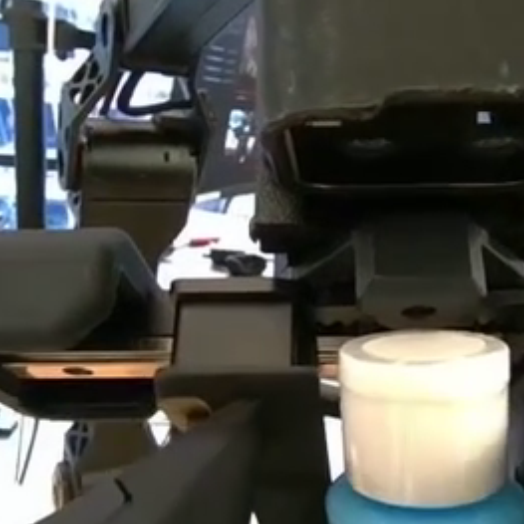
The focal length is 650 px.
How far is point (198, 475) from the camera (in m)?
0.075
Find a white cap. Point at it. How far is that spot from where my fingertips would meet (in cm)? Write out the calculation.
Where the fingertips would meet: at (386, 427), depth ≈ 11.0 cm
White cap: at (425, 379), depth ≈ 9.1 cm
Ahead = object depth - fingertip depth = 9.1 - 11.0 = -1.9 cm
Right of the fingertips ≈ 0.4 cm
Down from the fingertips ≈ -1.0 cm
Total distance = √(ahead² + right² + down²) = √((-1.9)² + 0.4² + (-1.0)²) = 2.2 cm
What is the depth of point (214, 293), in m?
0.125
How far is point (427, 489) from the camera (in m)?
0.092
